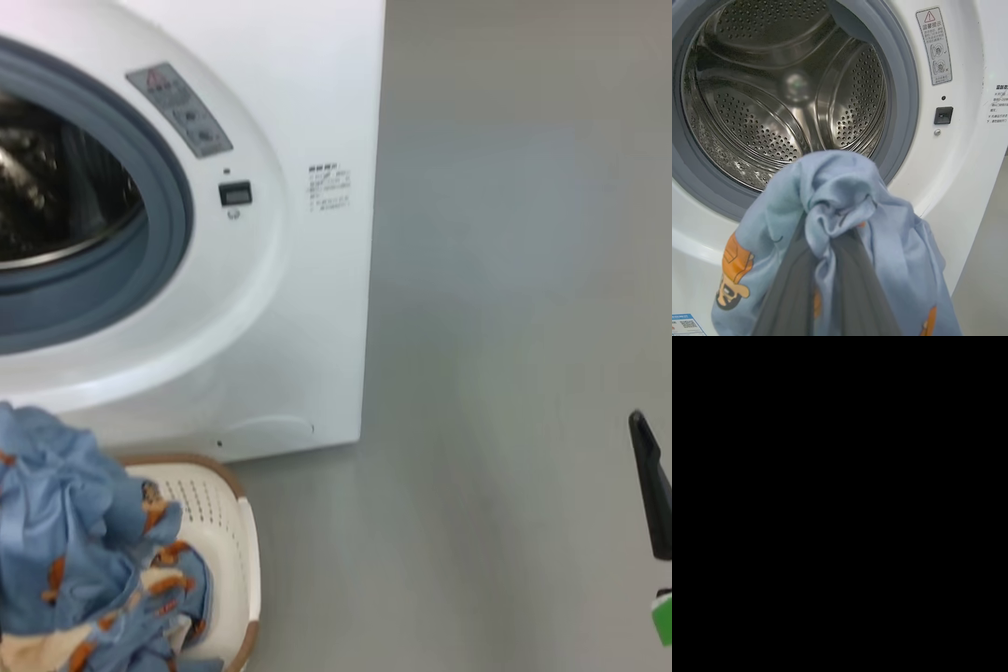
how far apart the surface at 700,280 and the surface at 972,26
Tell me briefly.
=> Taking depth into account, the surface at 700,280 and the surface at 972,26 are 51 centimeters apart.
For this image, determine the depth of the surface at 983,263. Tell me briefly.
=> The surface at 983,263 is at a depth of 64 centimeters.
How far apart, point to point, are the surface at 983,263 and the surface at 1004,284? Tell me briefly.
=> The surface at 983,263 and the surface at 1004,284 sit about 7 centimeters from each other.
